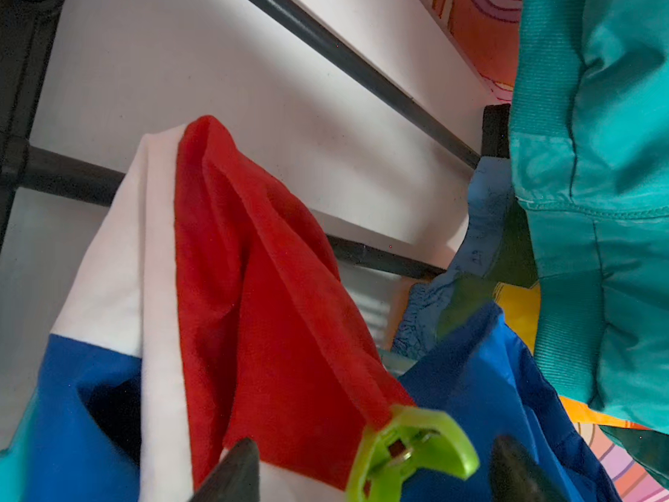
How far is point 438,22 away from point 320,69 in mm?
259

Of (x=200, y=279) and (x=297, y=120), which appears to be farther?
(x=297, y=120)

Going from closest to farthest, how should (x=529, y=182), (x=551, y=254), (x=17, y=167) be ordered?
(x=17, y=167) → (x=529, y=182) → (x=551, y=254)

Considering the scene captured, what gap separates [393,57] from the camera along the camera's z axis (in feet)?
1.48

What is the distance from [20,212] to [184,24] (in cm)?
15.0

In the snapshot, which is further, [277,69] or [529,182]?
[277,69]

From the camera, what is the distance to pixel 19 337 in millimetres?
232

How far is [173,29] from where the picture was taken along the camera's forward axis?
10.95 inches

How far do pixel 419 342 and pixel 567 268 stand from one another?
169 millimetres

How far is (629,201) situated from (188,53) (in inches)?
11.67

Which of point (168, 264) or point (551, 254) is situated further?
point (551, 254)

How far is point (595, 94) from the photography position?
187 millimetres

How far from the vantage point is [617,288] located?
0.25 metres

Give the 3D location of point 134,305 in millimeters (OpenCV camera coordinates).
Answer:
(-61, 15, 133)

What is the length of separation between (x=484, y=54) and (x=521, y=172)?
1.410ft

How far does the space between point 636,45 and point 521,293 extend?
0.780 feet

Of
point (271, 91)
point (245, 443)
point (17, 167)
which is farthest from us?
point (271, 91)

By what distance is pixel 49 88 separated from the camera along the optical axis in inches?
9.26

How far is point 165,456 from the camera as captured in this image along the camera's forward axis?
0.379ft

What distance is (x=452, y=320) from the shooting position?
38.8 centimetres

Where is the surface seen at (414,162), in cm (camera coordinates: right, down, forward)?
(9.8, -10.0, 47.8)

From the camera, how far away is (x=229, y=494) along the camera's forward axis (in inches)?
3.23

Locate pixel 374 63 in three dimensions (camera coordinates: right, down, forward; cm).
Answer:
(4.5, -18.9, 42.4)
